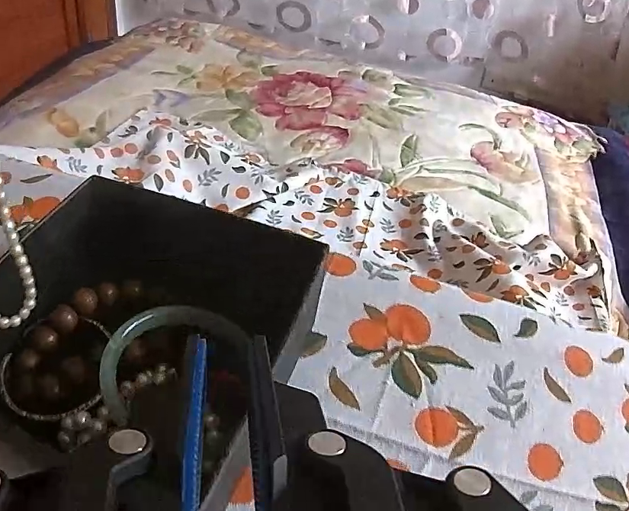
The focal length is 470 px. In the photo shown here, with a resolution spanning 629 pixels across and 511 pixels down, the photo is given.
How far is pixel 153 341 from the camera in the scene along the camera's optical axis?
20.0 cm

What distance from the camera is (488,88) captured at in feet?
6.057

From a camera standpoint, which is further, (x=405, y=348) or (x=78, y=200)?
(x=405, y=348)

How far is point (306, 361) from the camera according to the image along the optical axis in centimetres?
22.3

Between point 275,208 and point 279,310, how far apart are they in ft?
1.640

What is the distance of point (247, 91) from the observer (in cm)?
103.8

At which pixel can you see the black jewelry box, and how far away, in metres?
[151, 246], 0.222 metres

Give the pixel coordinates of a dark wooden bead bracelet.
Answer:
(46, 348)

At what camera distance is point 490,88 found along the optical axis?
184.5cm

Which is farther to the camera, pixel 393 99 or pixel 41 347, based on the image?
pixel 393 99

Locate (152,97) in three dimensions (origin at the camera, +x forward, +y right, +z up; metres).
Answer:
(0.939, -0.346, 0.346)

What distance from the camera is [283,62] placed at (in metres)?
1.175

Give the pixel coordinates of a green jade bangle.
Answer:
(120, 339)

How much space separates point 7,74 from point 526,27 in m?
1.846

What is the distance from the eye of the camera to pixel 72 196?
20.4 centimetres

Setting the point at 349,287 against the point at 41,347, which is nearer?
the point at 41,347

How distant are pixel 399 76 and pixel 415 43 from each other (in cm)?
78.0

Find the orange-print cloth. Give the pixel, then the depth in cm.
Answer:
(494, 407), 21.4 cm

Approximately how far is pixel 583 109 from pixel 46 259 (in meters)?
2.142

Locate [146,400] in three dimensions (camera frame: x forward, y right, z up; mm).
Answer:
(91, -34, -31)

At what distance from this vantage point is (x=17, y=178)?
11.68 inches
